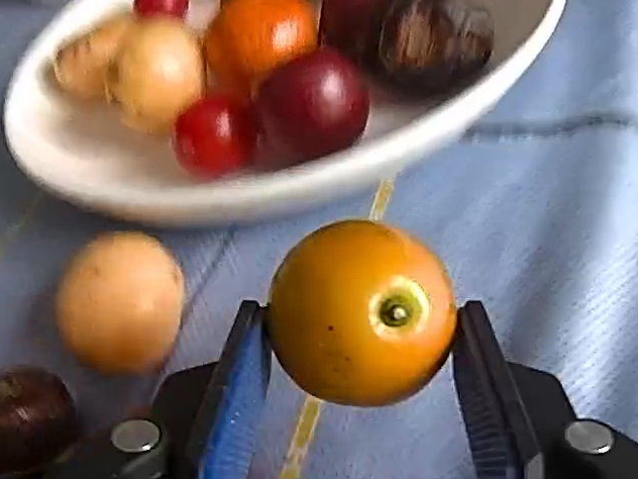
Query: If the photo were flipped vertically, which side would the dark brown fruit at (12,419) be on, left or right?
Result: left
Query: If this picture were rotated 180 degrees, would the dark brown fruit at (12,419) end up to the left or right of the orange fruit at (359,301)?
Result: right
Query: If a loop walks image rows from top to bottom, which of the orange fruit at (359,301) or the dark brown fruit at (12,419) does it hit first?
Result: the orange fruit
